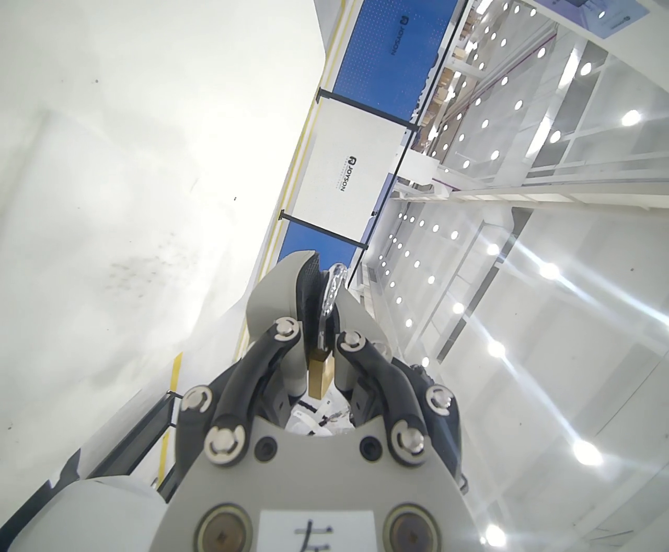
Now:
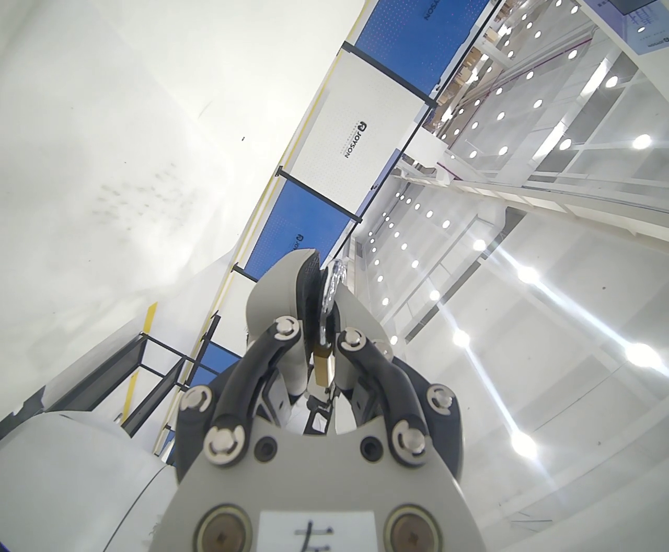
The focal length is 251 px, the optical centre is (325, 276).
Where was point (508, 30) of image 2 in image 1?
[474, 45]
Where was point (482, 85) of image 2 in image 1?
[461, 100]
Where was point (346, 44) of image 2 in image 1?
[323, 91]
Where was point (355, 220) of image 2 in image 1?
[362, 247]
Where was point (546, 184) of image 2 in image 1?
[545, 178]
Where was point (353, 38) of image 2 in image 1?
[329, 85]
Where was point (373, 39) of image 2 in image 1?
[348, 83]
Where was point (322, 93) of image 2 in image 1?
[310, 138]
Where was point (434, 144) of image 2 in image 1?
[425, 162]
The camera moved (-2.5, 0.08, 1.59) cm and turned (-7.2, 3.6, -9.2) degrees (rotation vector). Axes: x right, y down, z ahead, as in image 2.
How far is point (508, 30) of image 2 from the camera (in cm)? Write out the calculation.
In image 1: (474, 45)
Lens distortion: too large to triangulate
Depth by eye ≈ 949.7 cm
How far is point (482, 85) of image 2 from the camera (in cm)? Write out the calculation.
In image 1: (461, 100)
Lens distortion: too large to triangulate
Depth by eye ≈ 1089.3 cm
